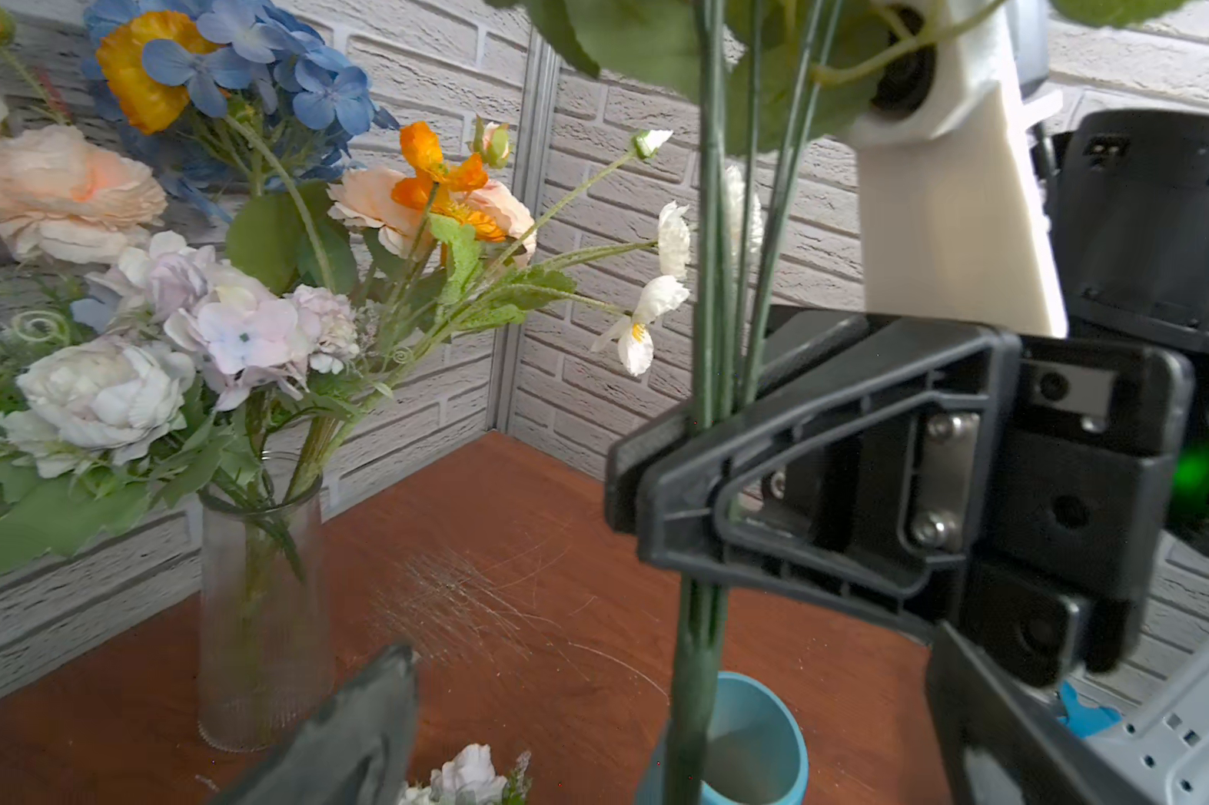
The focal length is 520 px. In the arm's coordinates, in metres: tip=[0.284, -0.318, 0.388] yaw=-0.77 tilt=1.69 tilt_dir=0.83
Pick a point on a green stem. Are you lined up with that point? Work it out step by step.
Green stem: at (254, 140)
Where the gripper would land if lowered straight down: below the picture
Gap right in the picture ≈ -0.276 m
Gap up in the picture ≈ 0.286 m
Picture right, in the arm's axes = (cos(yaw), sin(yaw)) = (cos(-0.77), sin(-0.77)) = (0.718, -0.696)
Picture up, in the arm's axes = (-sin(yaw), cos(yaw)) = (0.696, 0.718)
Move = gap right × picture right + gap up × picture up = -0.276 × (0.718, -0.696) + 0.286 × (0.696, 0.718) = (0.001, 0.397) m
Target = tip + move = (0.284, -0.318) + (0.001, 0.397) = (0.285, 0.079) m
Length of the move = √(0.001² + 0.397²) = 0.397 m
Lined up (within 0.02 m)? 0.397 ≥ 0.02, so no
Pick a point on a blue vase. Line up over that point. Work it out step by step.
Blue vase: at (757, 771)
Where the gripper would land if lowered straight down: below the picture
Gap right in the picture ≈ 0.086 m
Gap up in the picture ≈ 0.120 m
Picture right, in the arm's axes = (cos(yaw), sin(yaw)) = (cos(-0.77), sin(-0.77)) = (0.718, -0.696)
Picture up, in the arm's axes = (-sin(yaw), cos(yaw)) = (0.696, 0.718)
Move = gap right × picture right + gap up × picture up = 0.086 × (0.718, -0.696) + 0.120 × (0.696, 0.718) = (0.145, 0.026) m
Target = tip + move = (0.284, -0.318) + (0.145, 0.026) = (0.429, -0.292) m
Length of the move = √(0.145² + 0.026²) = 0.147 m
Lined up already (within 0.02 m)? 0.147 ≥ 0.02, so no
